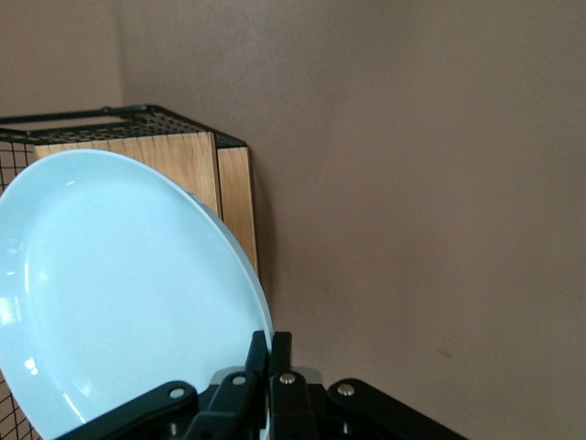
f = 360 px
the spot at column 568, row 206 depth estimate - 424 mm
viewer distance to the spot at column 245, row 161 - 420 mm
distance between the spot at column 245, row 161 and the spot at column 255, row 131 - 42 mm
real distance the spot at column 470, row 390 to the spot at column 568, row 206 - 264 mm
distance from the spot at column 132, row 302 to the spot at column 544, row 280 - 469 mm
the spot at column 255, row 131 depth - 433 mm
